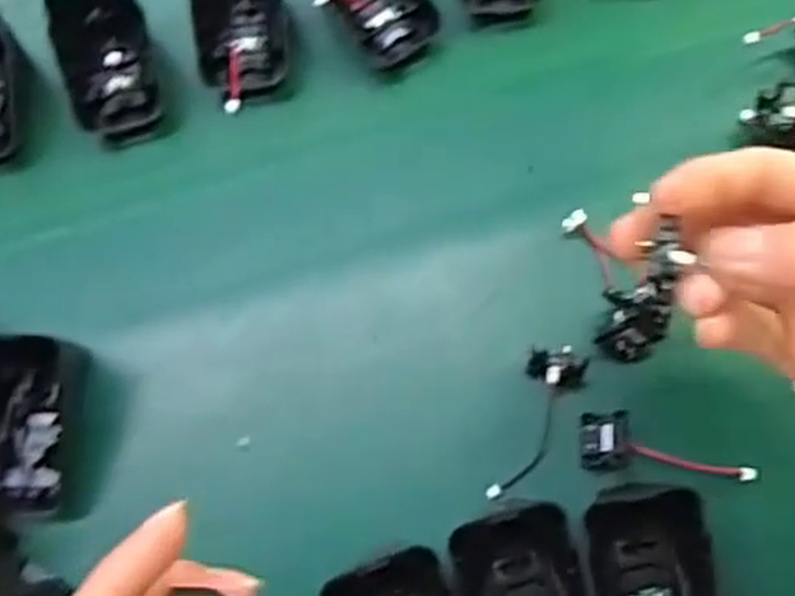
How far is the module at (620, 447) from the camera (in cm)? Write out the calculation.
Opposite edges: (579, 460), (759, 472)
Real size ~ 7.0 cm
Size in pixels = sqrt((759 - 579)**2 + (472 - 460)**2) = 180 px
Focal length ~ 920 px
Depth = focal length * real size / size in pixels = 920 * 7.0 / 180 = 35.8 cm
